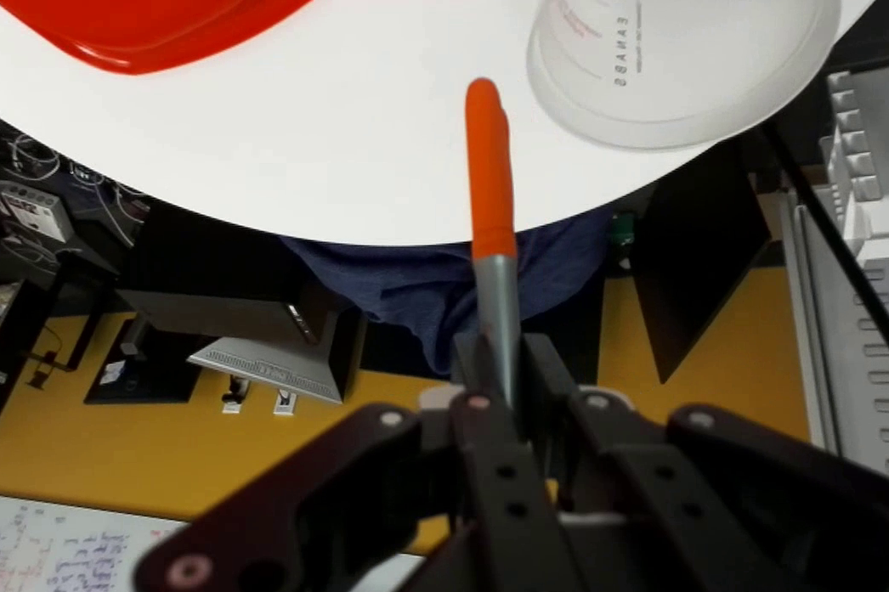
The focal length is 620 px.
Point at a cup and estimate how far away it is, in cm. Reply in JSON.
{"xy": [688, 76], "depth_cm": 23.3}
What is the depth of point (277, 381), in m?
1.676
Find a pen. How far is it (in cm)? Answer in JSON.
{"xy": [490, 169], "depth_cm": 16.5}
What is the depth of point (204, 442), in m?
1.964
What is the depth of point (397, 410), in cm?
12.2
